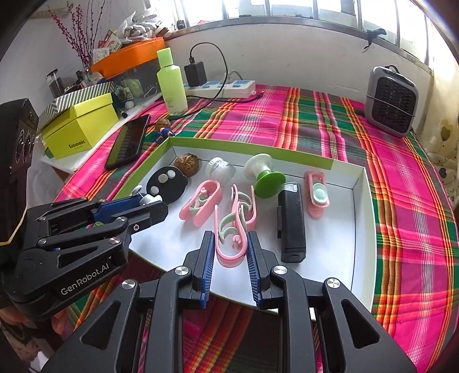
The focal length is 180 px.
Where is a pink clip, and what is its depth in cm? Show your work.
Pixel: (208, 196)
Opposite edges: (192, 216), (218, 182)
Size in pixels = √((218 − 192)² + (216 − 182)²) = 43 px
True size ≈ 4.2 cm
Depth = focal length × true size / size in pixels = 180 × 4.2 / 43 = 17.6 cm
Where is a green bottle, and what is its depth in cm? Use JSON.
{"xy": [169, 75], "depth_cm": 28.4}
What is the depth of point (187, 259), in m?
0.09
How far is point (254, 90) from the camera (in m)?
0.39
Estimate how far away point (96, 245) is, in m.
0.07
